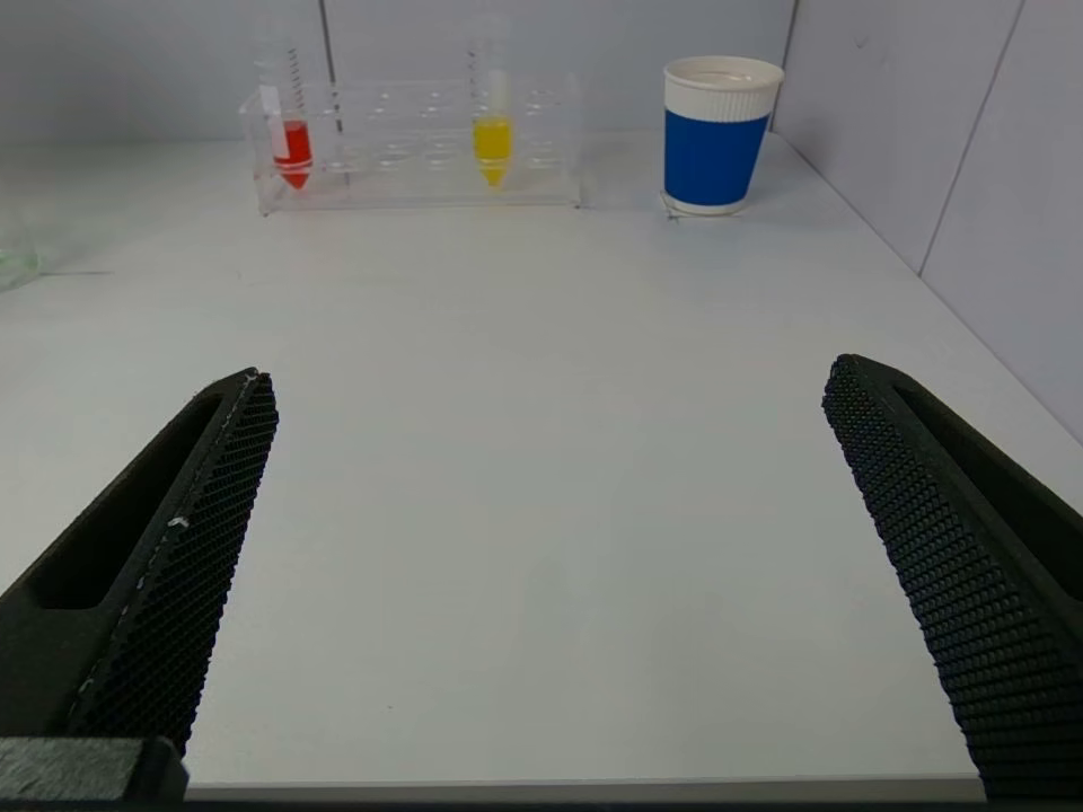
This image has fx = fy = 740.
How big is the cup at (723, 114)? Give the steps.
Physical size ≈ 10.9 cm
Edges: (722, 214), (724, 57)
Apparent size = √((724 − 722)² + (214 − 57)²) = 157 px
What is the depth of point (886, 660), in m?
0.242
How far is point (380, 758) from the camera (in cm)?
22.0
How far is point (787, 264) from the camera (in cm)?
46.4
